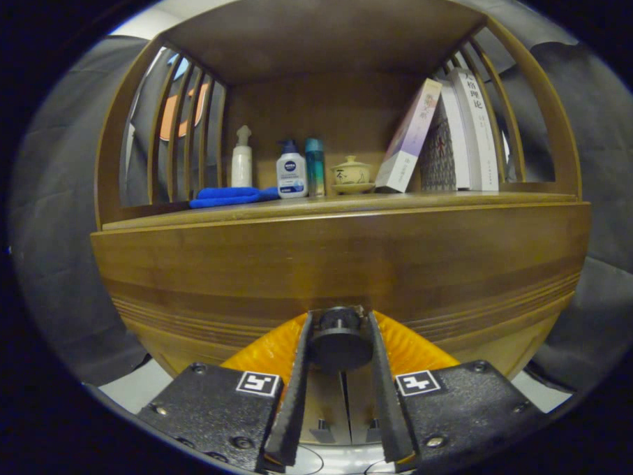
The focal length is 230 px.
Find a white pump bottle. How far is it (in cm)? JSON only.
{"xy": [241, 158], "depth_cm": 42.6}
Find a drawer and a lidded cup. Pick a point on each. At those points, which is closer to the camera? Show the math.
Drawer: at (337, 286), depth ≈ 14.4 cm
Lidded cup: at (351, 172), depth ≈ 40.4 cm
Depths: 14.4 < 40.4
Closer to the camera: drawer
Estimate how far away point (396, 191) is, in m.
0.323
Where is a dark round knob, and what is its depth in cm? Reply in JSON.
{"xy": [340, 339], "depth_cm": 10.1}
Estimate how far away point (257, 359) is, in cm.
8.2
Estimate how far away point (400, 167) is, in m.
0.311
